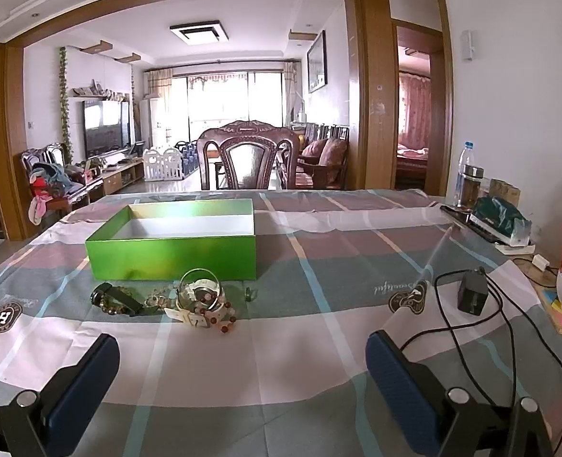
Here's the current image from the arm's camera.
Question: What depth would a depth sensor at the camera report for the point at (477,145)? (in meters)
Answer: 0.97m

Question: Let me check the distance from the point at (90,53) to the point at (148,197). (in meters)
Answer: 4.49m

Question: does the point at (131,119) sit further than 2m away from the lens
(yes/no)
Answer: yes

